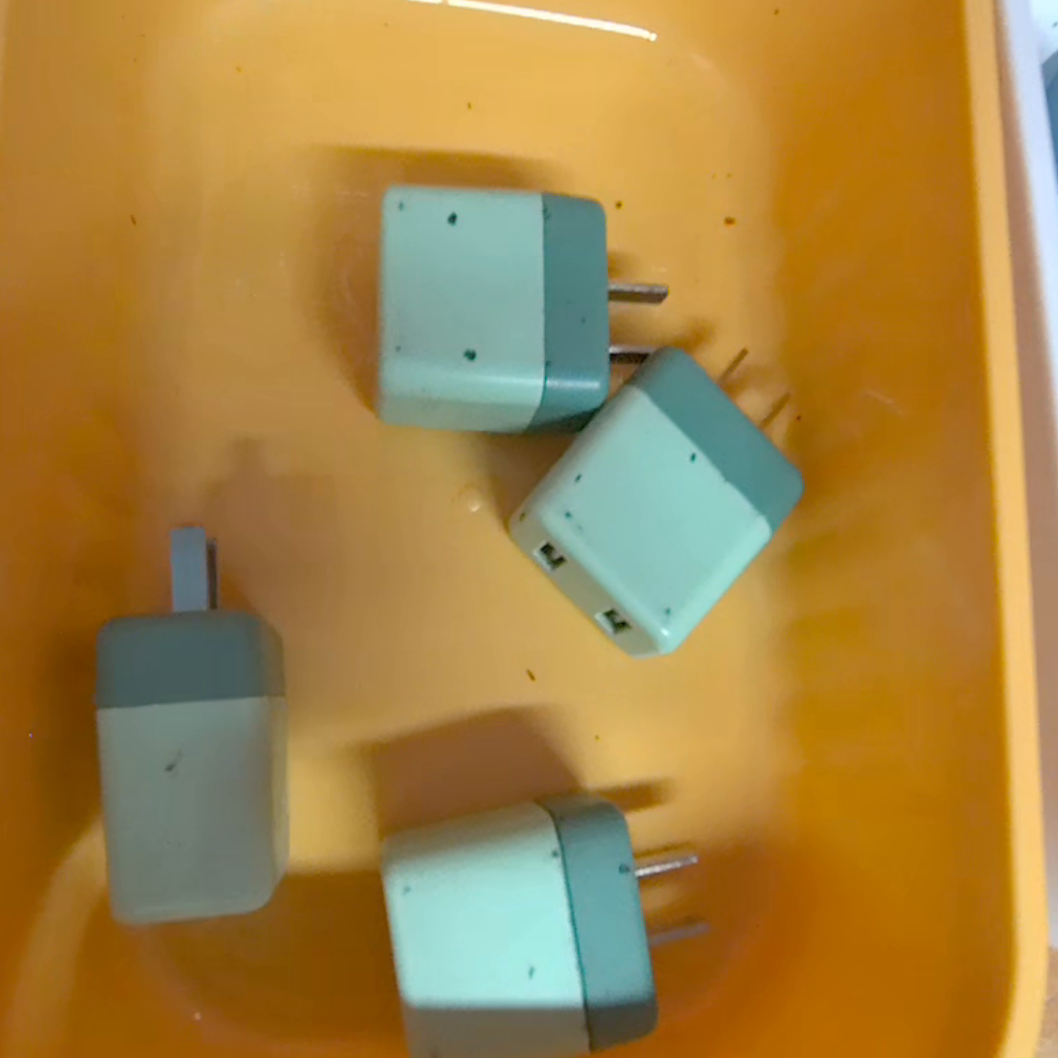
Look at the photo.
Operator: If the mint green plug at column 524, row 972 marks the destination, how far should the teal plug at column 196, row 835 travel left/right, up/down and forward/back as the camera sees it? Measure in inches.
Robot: 2.1 right, then 1.0 down, then 0.6 forward
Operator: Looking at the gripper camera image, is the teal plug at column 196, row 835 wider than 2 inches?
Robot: No
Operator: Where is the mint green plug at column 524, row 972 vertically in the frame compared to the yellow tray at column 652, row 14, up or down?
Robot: down
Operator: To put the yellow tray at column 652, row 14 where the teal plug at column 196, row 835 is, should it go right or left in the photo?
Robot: left
